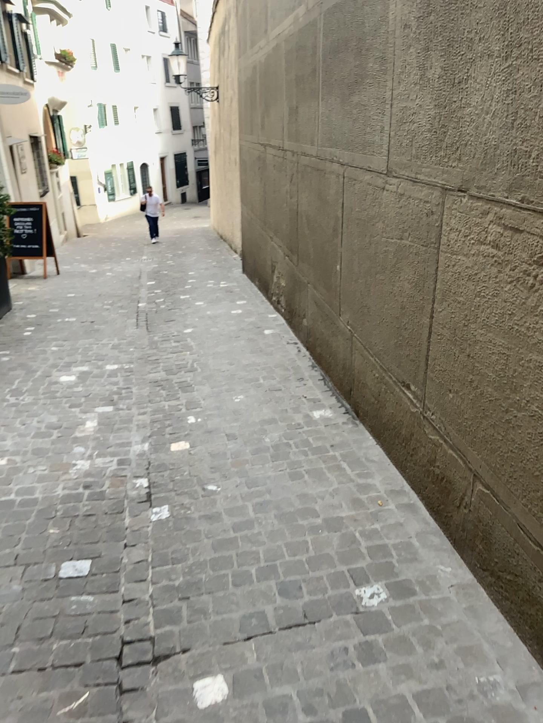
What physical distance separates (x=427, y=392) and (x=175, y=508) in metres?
1.21

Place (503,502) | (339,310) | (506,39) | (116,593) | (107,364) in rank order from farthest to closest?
(107,364)
(339,310)
(116,593)
(503,502)
(506,39)

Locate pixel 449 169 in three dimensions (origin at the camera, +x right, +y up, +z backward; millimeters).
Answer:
(617, 635, -2088)

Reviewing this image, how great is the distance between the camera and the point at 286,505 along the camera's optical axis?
104 inches

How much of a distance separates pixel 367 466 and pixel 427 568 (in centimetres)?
78

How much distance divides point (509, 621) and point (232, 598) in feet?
2.96

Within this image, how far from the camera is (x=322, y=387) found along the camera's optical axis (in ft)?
13.1

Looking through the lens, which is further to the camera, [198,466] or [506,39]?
[198,466]

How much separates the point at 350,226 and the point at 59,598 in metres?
2.27

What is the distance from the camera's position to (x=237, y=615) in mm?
2023

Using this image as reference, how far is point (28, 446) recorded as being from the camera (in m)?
3.35

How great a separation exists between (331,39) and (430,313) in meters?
2.08

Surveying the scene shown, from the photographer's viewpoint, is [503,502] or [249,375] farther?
[249,375]

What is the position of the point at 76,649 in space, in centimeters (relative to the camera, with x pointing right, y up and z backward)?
(-62, -94, -193)

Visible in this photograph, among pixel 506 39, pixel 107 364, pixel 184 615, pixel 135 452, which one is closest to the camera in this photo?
pixel 506 39

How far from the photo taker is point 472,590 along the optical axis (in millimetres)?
2055

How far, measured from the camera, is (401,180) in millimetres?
2527

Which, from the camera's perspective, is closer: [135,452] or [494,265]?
[494,265]

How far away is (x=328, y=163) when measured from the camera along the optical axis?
365 cm

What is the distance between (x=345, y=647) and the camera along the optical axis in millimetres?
1859

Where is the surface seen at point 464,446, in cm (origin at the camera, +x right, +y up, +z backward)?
(67, -32, -210)

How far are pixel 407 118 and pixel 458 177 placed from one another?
1.71ft

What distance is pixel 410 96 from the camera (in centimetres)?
237
